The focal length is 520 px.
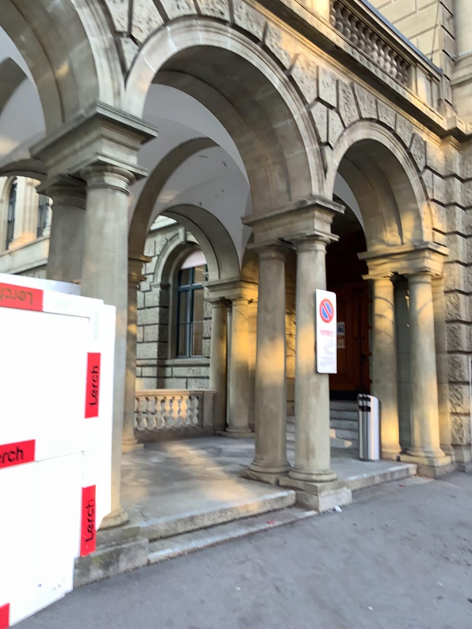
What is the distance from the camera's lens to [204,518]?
4855 millimetres

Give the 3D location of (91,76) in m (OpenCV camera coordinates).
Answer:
(-1.26, -2.02, 4.56)

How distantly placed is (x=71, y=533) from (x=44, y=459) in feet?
2.19

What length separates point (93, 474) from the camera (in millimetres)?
4016

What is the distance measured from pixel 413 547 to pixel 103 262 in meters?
3.63

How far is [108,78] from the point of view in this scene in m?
4.56

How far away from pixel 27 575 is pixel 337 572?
2.26 meters

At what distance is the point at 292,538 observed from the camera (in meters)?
4.82

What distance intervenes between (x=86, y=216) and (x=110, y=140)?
27.1 inches

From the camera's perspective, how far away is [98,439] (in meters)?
4.07

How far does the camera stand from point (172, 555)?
14.2 ft

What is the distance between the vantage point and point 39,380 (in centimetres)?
353

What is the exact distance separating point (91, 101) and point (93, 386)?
2472 millimetres

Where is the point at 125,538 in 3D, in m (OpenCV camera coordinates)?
(-0.87, 1.84, 4.17)

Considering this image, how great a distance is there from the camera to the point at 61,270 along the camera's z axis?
479 centimetres

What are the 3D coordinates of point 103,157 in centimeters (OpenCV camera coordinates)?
(-112, -128, 445)

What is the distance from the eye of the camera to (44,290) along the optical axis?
369 centimetres
